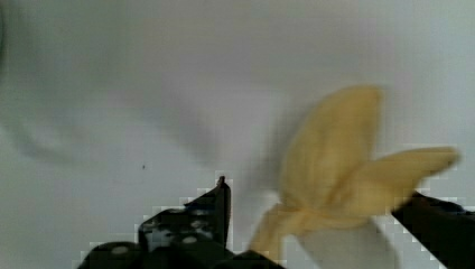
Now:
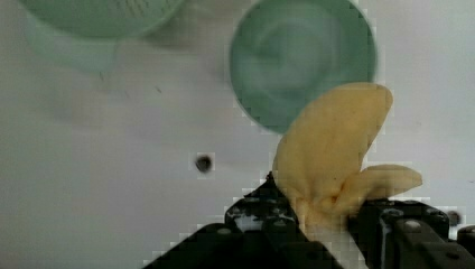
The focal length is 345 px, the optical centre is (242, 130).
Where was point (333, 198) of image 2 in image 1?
moved
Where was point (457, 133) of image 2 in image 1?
out of view
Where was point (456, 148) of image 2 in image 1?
out of view
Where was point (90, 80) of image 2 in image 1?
out of view
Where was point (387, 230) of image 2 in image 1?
on the gripper
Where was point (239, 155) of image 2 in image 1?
out of view
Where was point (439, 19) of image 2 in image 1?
out of view
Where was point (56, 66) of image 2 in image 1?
out of view
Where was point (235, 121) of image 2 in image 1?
out of view
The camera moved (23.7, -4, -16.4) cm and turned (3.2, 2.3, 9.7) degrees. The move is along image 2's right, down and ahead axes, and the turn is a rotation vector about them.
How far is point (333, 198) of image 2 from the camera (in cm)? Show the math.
Match in image 1: it moved, so can't triangulate
Estimated depth ≈ 13.8 cm
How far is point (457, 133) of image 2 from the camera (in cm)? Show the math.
Match in image 1: out of view, so can't triangulate
Estimated depth ≈ 38.1 cm
